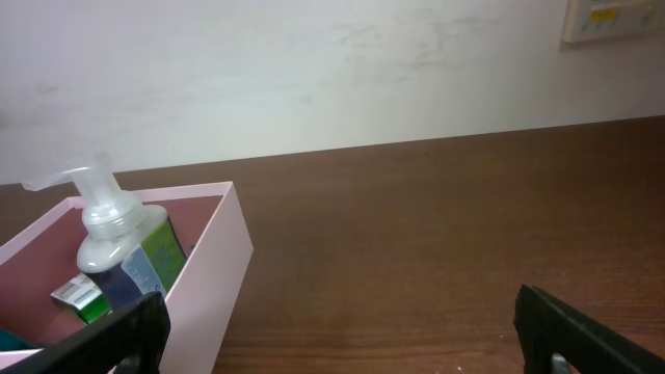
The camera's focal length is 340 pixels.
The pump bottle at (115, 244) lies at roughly 25.4 cm from the camera.
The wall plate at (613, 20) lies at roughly 49.9 cm from the camera.
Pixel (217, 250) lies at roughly 30.0 cm from the camera.
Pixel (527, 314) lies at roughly 8.8 cm from the camera.
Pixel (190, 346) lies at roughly 23.7 cm from the camera.
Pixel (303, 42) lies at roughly 54.2 cm from the camera.
